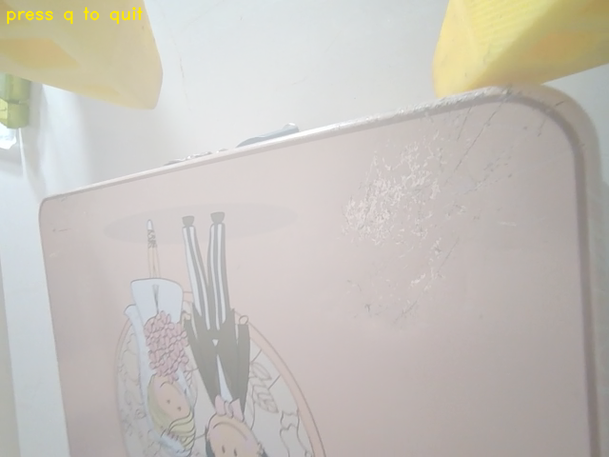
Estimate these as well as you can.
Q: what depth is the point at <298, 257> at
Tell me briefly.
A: Its depth is about 10.1 cm.
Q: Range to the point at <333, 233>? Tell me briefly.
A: The camera is 9.3 cm from the point at <333, 233>.
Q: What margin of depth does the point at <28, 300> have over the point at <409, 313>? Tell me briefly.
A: by 40.1 cm
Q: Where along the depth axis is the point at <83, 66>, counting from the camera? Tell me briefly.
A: Looks like 6.8 cm.
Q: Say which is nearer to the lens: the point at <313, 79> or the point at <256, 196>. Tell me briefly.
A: the point at <256, 196>
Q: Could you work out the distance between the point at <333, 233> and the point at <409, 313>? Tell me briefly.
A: It comes to 2.6 cm.
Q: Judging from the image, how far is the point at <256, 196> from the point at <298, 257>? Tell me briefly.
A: approx 2.2 cm
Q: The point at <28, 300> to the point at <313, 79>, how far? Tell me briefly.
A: Around 49.7 cm, point to point.
